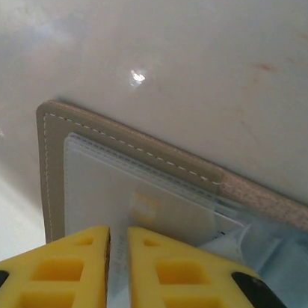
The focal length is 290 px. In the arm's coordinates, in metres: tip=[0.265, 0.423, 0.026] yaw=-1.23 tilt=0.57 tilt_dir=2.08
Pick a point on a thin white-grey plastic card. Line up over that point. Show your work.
Thin white-grey plastic card: pixel (131, 194)
Going straight down, the gripper lands at: (130, 223)
Gap right in the picture ≈ 0.000 m
Gap up in the picture ≈ 0.014 m
Picture right, in the arm's axes = (cos(yaw), sin(yaw)) = (cos(-1.23), sin(-1.23)) = (0.334, -0.942)
Picture up, in the arm's axes = (-sin(yaw), cos(yaw)) = (0.942, 0.334)
Move = gap right * picture right + gap up * picture up = 0.000 * (0.334, -0.942) + 0.014 * (0.942, 0.334) = (0.013, 0.005) m
Target = tip + move = (0.265, 0.423) + (0.013, 0.005) = (0.278, 0.428) m
Distance to move = sqrt(0.013^2 + 0.005^2) = 0.014 m
Already lined up (within 0.02 m)? 0.014 < 0.02, so yes
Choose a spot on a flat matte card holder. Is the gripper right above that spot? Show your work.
Flat matte card holder: pixel (52, 171)
Going straight down, the gripper lands at: (130, 223)
Gap right in the picture ≈ -0.035 m
Gap up in the picture ≈ 0.006 m
Picture right, in the arm's axes = (cos(yaw), sin(yaw)) = (cos(-1.23), sin(-1.23)) = (0.334, -0.942)
Picture up, in the arm's axes = (-sin(yaw), cos(yaw)) = (0.942, 0.334)
Move = gap right * picture right + gap up * picture up = -0.035 * (0.334, -0.942) + 0.006 * (0.942, 0.334) = (-0.006, 0.035) m
Target = tip + move = (0.265, 0.423) + (-0.006, 0.035) = (0.259, 0.458) m
Distance to move = sqrt((-0.006)^2 + 0.035^2) = 0.036 m
Lined up (within 0.02 m)? 0.036 >= 0.02, so no
